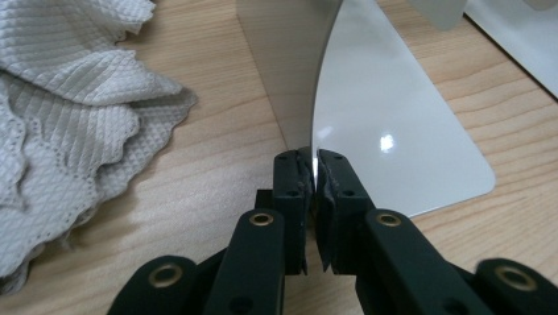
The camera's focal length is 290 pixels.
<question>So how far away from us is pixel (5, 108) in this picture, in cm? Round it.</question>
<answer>9 cm</answer>
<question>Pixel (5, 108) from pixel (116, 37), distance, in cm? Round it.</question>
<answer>7 cm</answer>
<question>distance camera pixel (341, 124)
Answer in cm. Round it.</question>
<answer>12 cm</answer>
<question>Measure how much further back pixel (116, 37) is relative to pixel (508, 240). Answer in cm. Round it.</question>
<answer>3 cm</answer>
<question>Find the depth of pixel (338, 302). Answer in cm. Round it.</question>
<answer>10 cm</answer>
